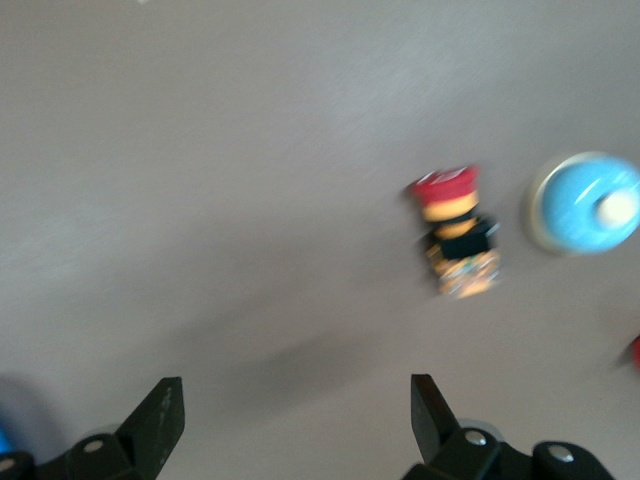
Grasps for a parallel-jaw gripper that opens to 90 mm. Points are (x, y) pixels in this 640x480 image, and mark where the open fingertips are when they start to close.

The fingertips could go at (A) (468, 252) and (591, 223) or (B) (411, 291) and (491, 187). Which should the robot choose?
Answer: B

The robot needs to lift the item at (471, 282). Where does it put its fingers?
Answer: [[407, 243], [496, 217]]

